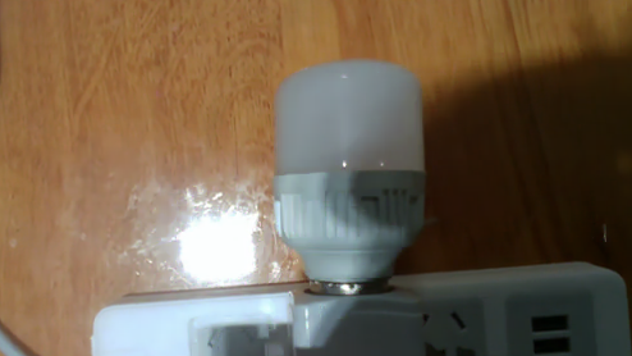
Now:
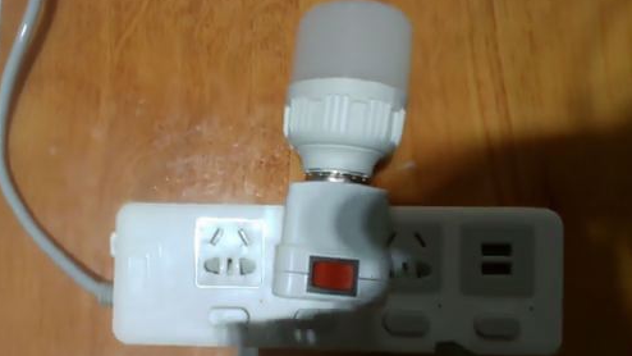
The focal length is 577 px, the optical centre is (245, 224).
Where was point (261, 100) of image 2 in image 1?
[251, 160]
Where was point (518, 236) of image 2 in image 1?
[574, 306]
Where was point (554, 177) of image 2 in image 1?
[604, 219]
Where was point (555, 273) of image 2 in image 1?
[622, 346]
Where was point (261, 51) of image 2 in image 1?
[244, 103]
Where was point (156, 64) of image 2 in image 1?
[123, 130]
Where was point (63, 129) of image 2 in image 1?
[23, 217]
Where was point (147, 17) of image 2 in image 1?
[107, 75]
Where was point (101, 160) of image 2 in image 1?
[71, 248]
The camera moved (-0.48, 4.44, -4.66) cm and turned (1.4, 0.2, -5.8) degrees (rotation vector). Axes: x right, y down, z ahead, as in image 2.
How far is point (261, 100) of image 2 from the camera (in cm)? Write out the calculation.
Match in image 1: (251, 160)
Lens distortion: small
With the camera's turn undone = (251, 160) rotated by (-1.4, -0.2, 5.8) degrees = (255, 175)
Parallax in y = 175 − 100 = 75 px
Pixels from centre = 175 − 224 = -49 px
Depth = (focal length × move down − pixels from centre × move ahead) / parallax = (577 × 4.44 − (-49) × (-4.66)) / 75 = (2561.88 − 228.34) / 75 = 2333.54 / 75 = 31.1 cm
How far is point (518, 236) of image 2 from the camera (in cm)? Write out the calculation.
Match in image 1: (574, 306)
Lens distortion: small
With the camera's turn undone = (574, 306) rotated by (-1.4, -0.2, 5.8) degrees = (562, 353)
Parallax in y = 353 − 236 = 117 px
Pixels from centre = 353 − 224 = 129 px
Depth = (focal length × move down − pixels from centre × move ahead) / parallax = (577 × 4.44 − 129 × (-4.66)) / 117 = (2561.88 − (-601.14)) / 117 = 3163.02 / 117 = 27.0 cm
